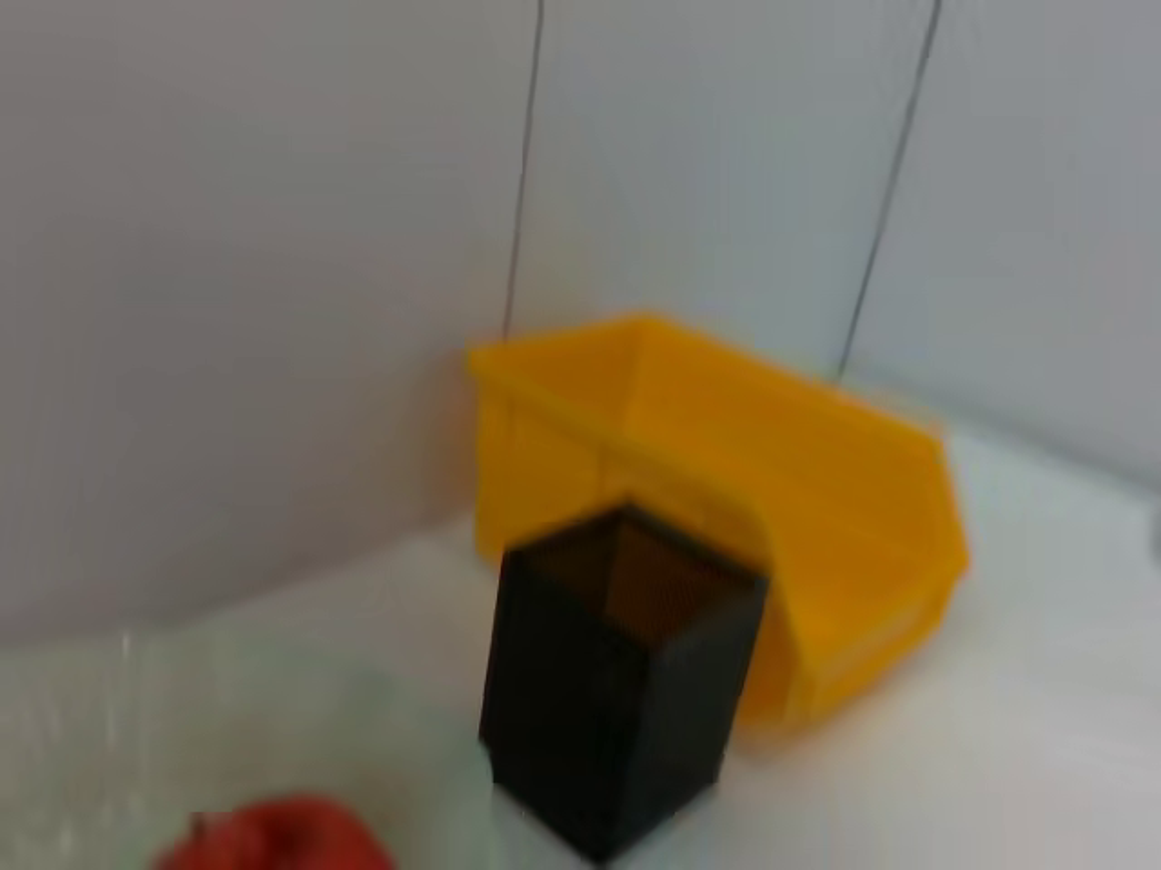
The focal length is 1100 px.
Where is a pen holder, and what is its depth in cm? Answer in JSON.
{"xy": [617, 696], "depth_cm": 37.4}
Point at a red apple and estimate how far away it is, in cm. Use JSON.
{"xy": [274, 843], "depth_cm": 32.5}
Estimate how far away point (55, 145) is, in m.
0.39
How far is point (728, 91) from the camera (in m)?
0.67
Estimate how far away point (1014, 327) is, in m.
0.82
